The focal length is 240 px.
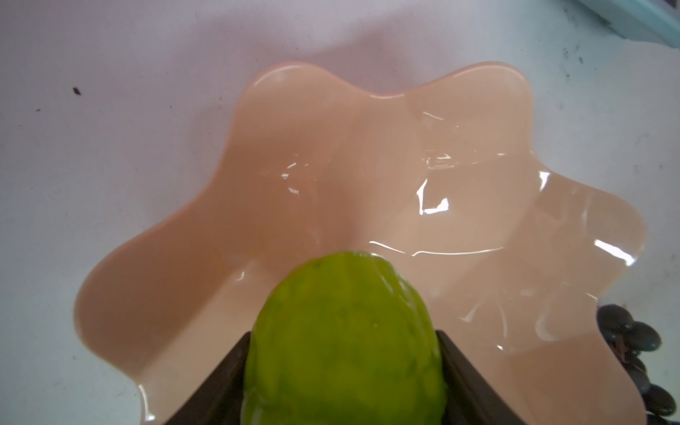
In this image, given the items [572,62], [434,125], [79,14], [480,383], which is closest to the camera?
[480,383]

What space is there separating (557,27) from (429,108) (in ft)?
0.55

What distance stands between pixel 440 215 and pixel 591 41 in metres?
0.19

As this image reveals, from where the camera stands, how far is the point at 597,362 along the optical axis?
0.441 feet

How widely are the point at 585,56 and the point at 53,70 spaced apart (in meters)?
0.35

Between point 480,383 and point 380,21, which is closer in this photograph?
point 480,383

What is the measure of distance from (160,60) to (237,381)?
16.6cm

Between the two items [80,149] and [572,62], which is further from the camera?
[572,62]

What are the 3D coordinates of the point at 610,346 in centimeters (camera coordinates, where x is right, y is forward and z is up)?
(20.9, 18.6, -9.7)

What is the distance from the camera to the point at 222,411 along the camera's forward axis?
58 mm

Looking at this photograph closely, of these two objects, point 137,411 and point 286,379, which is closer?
point 286,379

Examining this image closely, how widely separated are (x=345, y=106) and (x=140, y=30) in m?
0.14

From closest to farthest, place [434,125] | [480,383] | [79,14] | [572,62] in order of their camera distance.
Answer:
[480,383], [434,125], [79,14], [572,62]

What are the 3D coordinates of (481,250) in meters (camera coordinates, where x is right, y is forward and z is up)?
(0.089, 0.152, -0.022)

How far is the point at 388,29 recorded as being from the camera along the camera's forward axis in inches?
6.29

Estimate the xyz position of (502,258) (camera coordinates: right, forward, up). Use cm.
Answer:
(10.1, 15.0, -2.7)

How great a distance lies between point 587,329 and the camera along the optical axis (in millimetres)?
137

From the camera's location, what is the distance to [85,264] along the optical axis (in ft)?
0.46

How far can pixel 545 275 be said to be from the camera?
14.1 centimetres

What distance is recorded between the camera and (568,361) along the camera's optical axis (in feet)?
0.46

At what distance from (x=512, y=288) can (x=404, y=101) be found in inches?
5.09

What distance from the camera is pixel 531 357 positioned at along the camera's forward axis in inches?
5.94

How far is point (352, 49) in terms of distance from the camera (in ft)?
0.51
